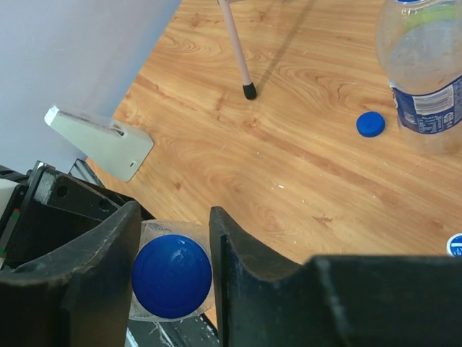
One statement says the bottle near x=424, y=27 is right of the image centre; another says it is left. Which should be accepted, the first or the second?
the first

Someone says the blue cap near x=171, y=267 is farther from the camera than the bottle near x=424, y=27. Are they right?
no

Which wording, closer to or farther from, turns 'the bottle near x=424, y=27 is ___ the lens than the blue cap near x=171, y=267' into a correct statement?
farther from

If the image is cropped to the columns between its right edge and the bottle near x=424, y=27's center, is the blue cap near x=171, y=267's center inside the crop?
no

